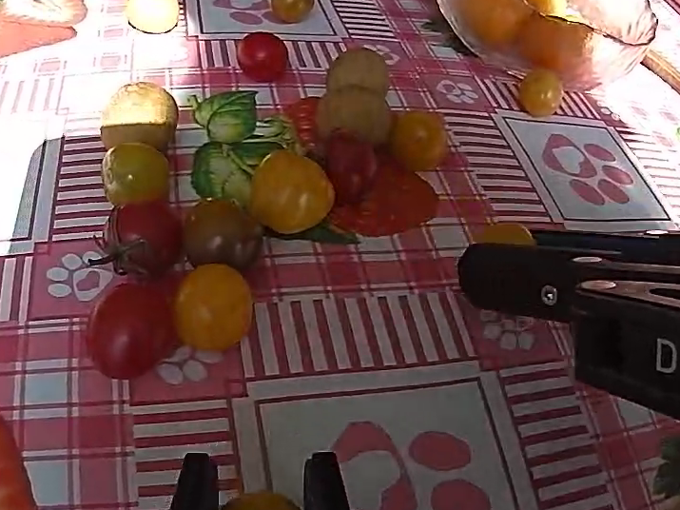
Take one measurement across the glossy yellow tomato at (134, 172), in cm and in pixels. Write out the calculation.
True span ~ 2.1 cm
Edge pixels: (101, 177), (169, 167)
Apparent span = sqrt((169 - 101)**2 + (177 - 167)**2) = 69 px
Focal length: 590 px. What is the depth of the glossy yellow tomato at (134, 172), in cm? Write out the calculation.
Distance = focal length * true span / apparent span = 590 * 2.1 / 69 = 18.0 cm
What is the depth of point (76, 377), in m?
0.148
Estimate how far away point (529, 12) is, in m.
0.206
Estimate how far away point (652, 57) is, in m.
0.287
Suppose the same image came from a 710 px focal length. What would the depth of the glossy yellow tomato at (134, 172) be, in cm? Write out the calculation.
Distance = focal length * true span / apparent span = 710 * 2.1 / 69 = 21.6 cm
